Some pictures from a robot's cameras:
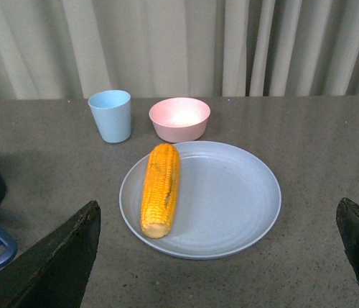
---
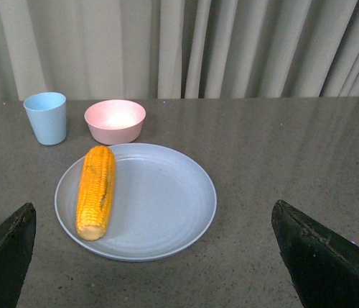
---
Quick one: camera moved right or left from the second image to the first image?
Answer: left
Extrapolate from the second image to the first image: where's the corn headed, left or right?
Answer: right
